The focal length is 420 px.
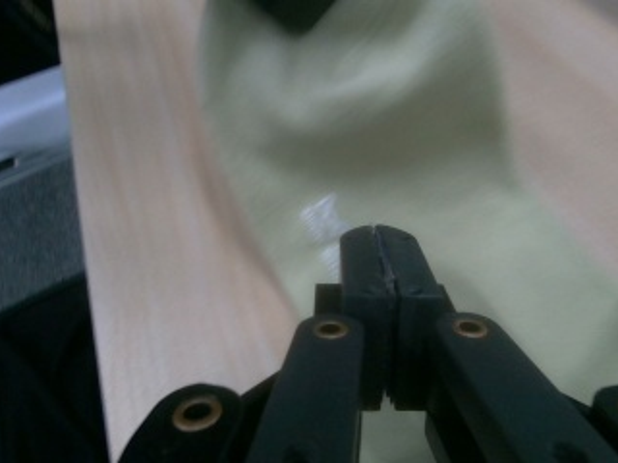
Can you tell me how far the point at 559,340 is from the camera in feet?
0.344

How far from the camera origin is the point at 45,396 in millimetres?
225

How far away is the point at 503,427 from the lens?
4.5 centimetres

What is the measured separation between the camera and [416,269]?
0.077 metres

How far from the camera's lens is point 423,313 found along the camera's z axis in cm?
6.9

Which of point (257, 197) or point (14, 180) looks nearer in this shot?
point (257, 197)

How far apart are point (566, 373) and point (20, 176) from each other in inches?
58.28

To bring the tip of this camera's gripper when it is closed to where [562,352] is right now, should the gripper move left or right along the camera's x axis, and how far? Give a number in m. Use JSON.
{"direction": "right", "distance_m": 0.049}

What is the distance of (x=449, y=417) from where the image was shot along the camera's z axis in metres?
0.063

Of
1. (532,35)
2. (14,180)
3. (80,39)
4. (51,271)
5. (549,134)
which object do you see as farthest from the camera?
(14,180)

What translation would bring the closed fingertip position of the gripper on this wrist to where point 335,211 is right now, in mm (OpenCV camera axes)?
(-8, -12, 9)

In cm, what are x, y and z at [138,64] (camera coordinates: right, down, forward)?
(-8.0, -7.9, 20.3)

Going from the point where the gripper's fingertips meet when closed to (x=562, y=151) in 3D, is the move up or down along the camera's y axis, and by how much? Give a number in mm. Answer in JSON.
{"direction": "up", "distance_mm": 33}

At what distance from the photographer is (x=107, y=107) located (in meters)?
0.191

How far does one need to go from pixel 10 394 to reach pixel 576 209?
0.274 metres

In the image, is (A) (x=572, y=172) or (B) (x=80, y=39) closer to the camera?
(A) (x=572, y=172)

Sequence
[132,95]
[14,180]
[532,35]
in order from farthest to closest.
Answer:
[14,180], [132,95], [532,35]

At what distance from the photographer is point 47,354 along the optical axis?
0.836 ft

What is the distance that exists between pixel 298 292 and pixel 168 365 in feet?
0.141

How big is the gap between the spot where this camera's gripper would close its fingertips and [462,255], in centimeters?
3.2

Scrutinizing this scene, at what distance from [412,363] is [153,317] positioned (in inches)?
3.56

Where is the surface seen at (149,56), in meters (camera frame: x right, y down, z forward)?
(-0.076, -0.083, 0.205)

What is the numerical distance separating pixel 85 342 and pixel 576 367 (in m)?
0.256

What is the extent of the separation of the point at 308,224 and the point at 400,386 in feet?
0.199

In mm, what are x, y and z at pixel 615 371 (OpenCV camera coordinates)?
(76, 35, 98)

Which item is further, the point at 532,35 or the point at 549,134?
the point at 532,35

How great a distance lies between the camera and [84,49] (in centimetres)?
21.9
